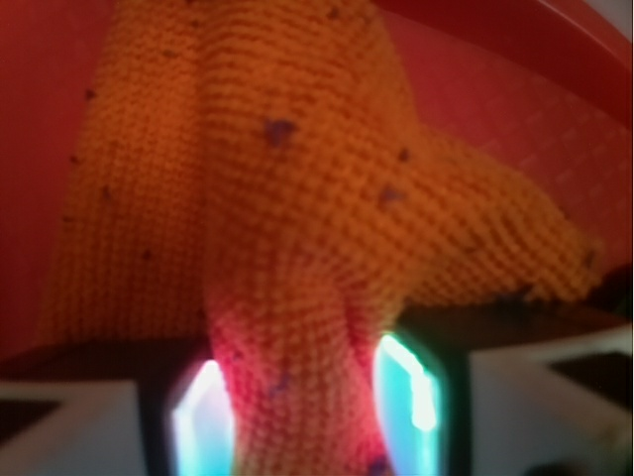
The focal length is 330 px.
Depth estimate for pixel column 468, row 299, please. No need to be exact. It's about 7 cm away.
